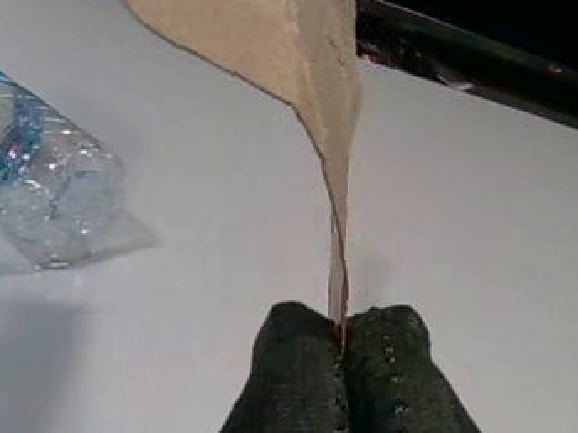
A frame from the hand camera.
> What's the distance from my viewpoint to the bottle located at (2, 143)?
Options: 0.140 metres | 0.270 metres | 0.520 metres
0.270 metres
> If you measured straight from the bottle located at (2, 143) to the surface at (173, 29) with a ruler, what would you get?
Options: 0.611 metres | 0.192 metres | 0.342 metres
0.192 metres
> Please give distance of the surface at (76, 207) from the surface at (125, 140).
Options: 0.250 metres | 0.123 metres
0.123 metres
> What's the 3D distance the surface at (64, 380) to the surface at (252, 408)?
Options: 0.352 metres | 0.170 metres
0.170 metres
